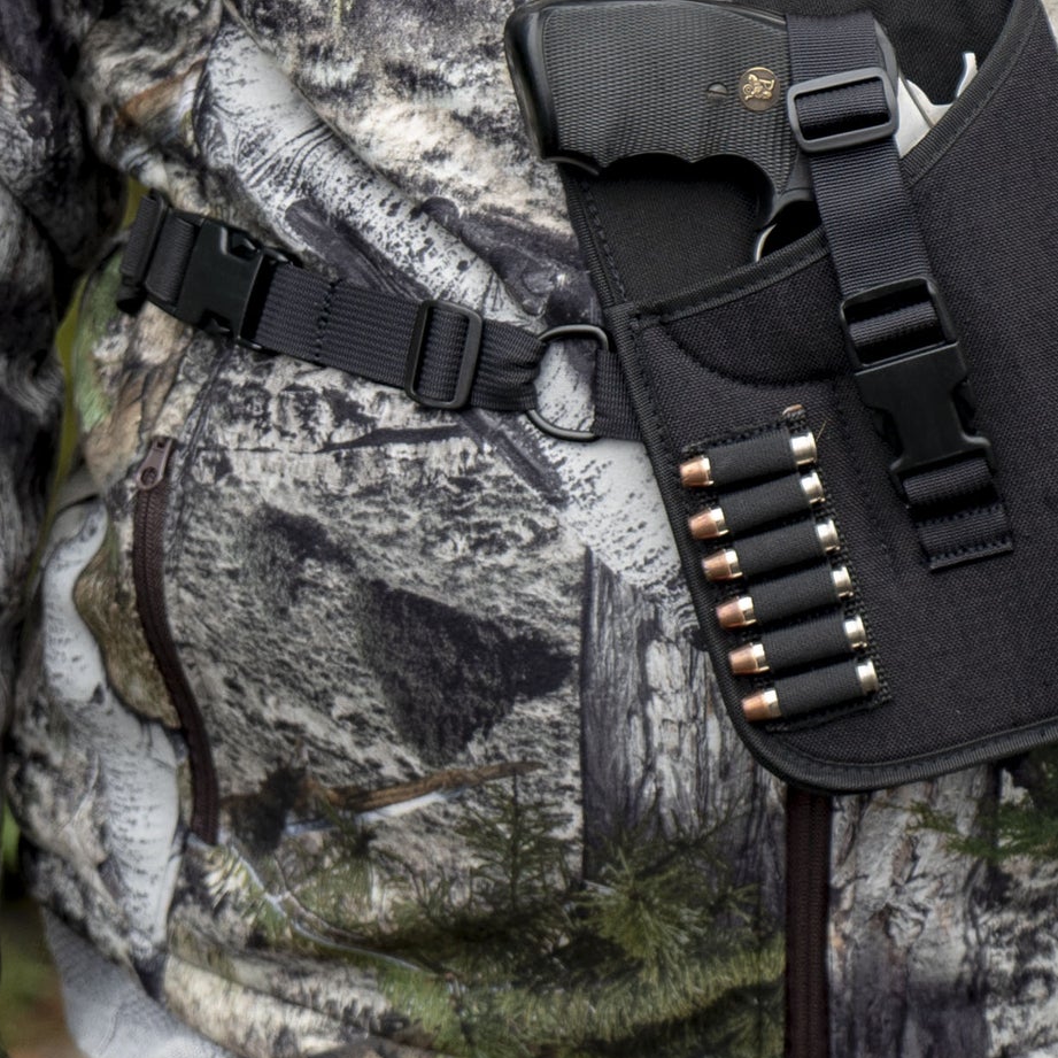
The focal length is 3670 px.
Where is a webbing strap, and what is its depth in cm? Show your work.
Position in the image: (888, 286)
Opposite edges: (818, 21), (966, 558)
Size in pixels = √((966 - 818)² + (558 - 21)²) = 557 px
Real size ≈ 16.3 cm
Distance from the camera = focal length · real size / size in pixels = 3670 · 16.3 / 557 = 107.4 cm
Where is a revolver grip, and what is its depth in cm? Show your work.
Position in the image: (655, 82)
Opposite edges: (508, 54), (787, 103)
Size in pixels = √((787 - 508)² + (103 - 54)²) = 283 px
Real size ≈ 8.3 cm
Distance from the camera = focal length · real size / size in pixels = 3670 · 8.3 / 283 = 107.6 cm
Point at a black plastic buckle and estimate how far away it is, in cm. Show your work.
Position in the image: (914, 383)
Opposite edges: (882, 288), (942, 465)
Size in pixels = √((942 - 882)² + (465 - 288)²) = 187 px
Real size ≈ 5.5 cm
Distance from the camera = focal length · real size / size in pixels = 3670 · 5.5 / 187 = 107.9 cm
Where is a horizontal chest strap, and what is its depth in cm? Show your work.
Position in the image: (355, 325)
Opposite edges: (123, 251), (632, 416)
Size in pixels = √((632 - 123)² + (416 - 251)²) = 535 px
Real size ≈ 16.5 cm
Distance from the camera = focal length · real size / size in pixels = 3670 · 16.5 / 535 = 113.2 cm
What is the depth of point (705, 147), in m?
1.074
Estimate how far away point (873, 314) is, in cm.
107.0
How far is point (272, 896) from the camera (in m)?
1.170
